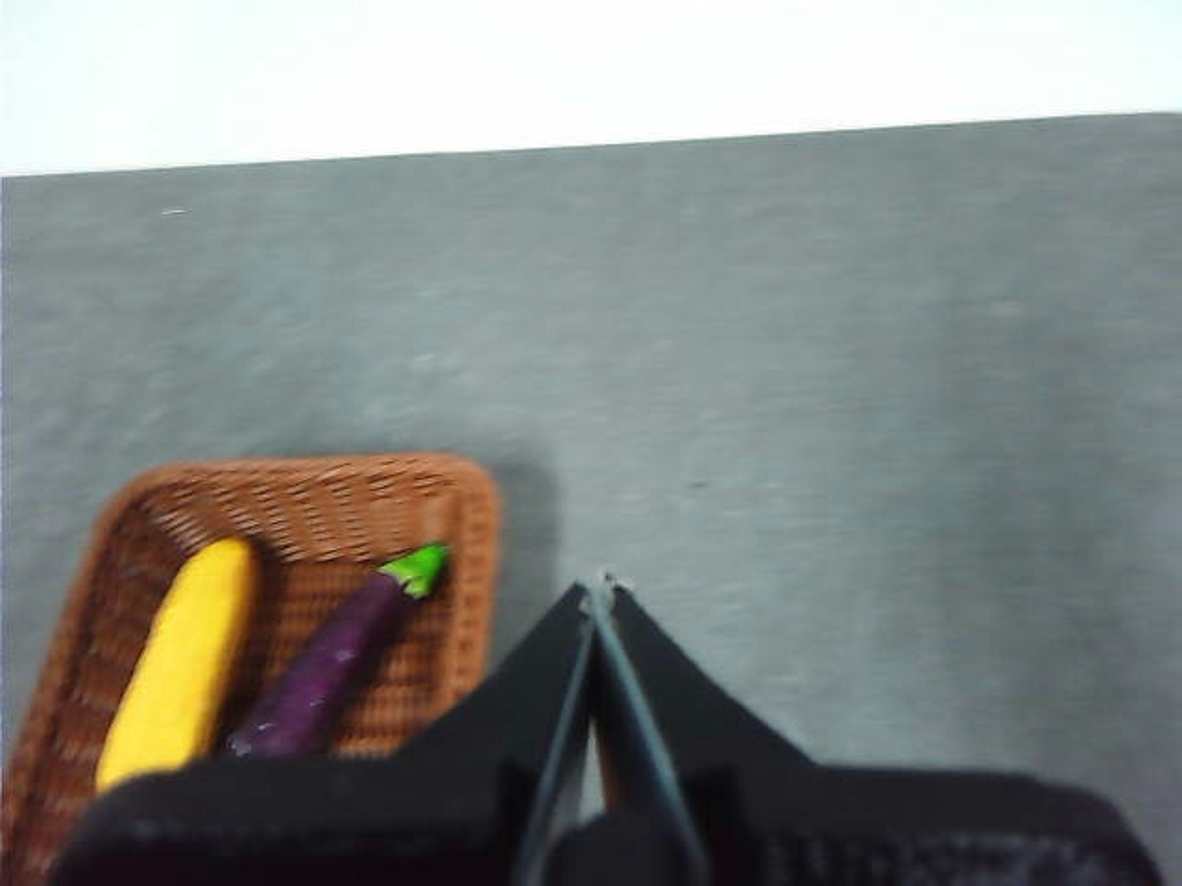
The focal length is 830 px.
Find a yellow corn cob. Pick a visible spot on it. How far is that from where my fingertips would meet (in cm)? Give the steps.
Where the fingertips would meet: at (604, 601), depth ≈ 13.4 cm
Yellow corn cob: at (167, 718), depth ≈ 35.4 cm
Forward = object depth − fingertip depth = 35.4 − 13.4 = 22.0 cm
Right of the fingertips ≈ -18.6 cm
Down from the fingertips ≈ 9.2 cm
Straight-line distance = √(forward² + right² + down²) = √(22.0² + (-18.6)² + 9.2²) = 30.2 cm
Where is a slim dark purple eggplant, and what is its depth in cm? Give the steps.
Location: (292, 718)
Edge pixels: (316, 632), (366, 673)
Size in the image = √((366 − 316)² + (673 − 632)²) = 65 px
True size ≈ 3.0 cm
Depth = focal length × true size / size in the image = 830 × 3.0 / 65 = 38.3 cm
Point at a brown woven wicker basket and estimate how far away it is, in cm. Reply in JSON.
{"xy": [325, 517], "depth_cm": 41.2}
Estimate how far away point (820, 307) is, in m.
0.510
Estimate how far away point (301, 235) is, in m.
0.572
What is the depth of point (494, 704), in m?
0.089
